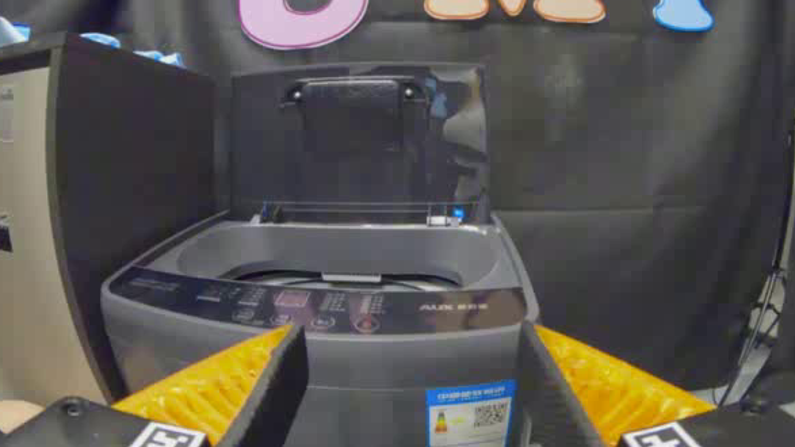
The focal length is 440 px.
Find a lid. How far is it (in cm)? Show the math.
Position in the image: (356, 136)
Endpoints: (230, 144), (485, 144)
Size in the image = 485 - 230 = 255 px
Actual size ≈ 34.3 cm
Depth = focal length × actual size / size in the image = 440 × 34.3 / 255 = 59.2 cm
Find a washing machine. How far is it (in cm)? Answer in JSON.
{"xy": [356, 247], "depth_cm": 49.9}
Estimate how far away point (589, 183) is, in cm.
75.2
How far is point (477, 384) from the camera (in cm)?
26.7
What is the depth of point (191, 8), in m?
0.76
